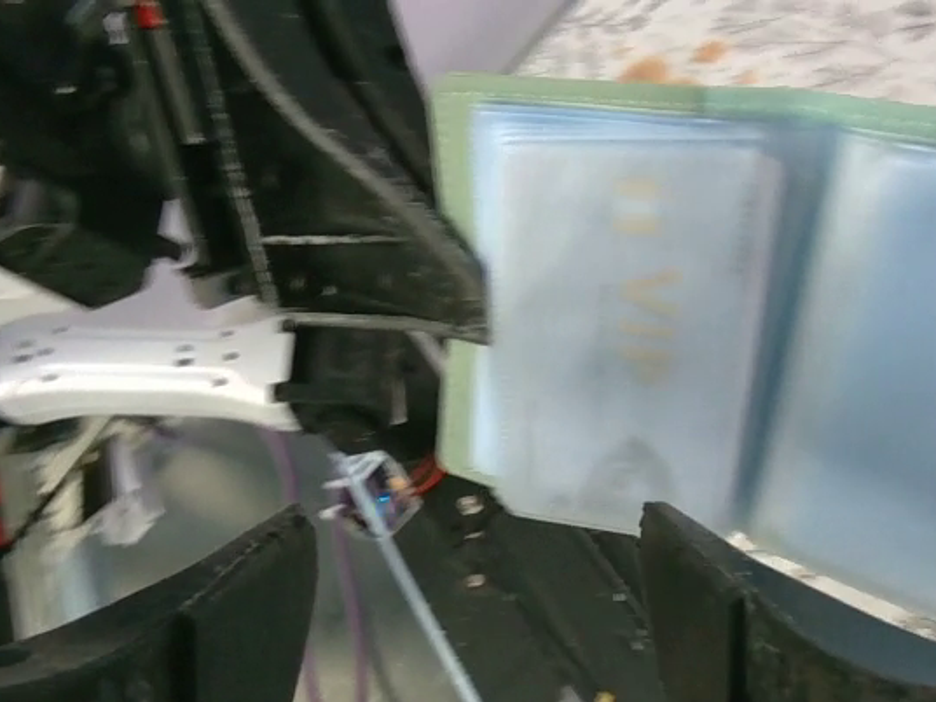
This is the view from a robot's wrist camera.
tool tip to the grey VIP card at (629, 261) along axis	4.3 cm
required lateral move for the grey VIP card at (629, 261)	Right
